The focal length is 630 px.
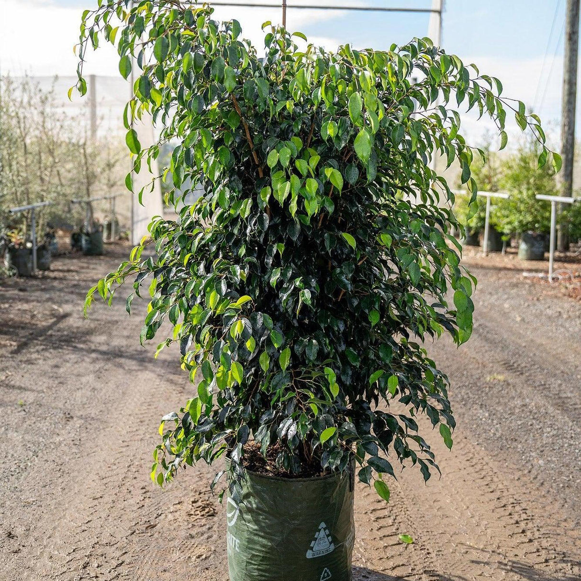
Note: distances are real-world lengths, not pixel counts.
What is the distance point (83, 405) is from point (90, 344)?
1754 mm

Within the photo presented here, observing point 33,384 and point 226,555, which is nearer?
point 226,555

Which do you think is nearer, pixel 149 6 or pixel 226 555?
pixel 149 6

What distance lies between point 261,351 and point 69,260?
10.2 m

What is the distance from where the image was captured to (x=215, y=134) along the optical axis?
1998mm

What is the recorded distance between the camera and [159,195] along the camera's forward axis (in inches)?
552

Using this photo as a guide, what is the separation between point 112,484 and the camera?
3.53 meters

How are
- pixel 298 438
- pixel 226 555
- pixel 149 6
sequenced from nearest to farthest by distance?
1. pixel 149 6
2. pixel 298 438
3. pixel 226 555

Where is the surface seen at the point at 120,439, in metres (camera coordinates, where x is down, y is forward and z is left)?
(0.99, 4.14, 1.12)

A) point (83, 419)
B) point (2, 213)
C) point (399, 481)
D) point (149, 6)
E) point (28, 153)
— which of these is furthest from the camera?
point (28, 153)

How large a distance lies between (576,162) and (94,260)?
12.2 meters

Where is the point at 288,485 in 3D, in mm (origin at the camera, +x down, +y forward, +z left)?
(691, 2215, 8)

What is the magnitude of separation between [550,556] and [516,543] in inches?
6.3

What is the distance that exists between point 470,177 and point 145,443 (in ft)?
9.65

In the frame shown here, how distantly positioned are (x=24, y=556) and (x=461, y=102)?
8.71 feet

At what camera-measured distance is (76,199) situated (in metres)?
12.4

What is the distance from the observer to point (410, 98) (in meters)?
2.04

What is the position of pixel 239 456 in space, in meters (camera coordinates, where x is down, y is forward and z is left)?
(0.57, 2.13, 0.17)

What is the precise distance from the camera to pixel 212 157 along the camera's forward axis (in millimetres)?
1957

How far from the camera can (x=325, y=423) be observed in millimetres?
1939

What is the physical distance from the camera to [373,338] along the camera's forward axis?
2.23 metres

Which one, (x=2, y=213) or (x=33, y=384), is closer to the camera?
(x=33, y=384)

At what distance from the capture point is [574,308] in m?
8.01
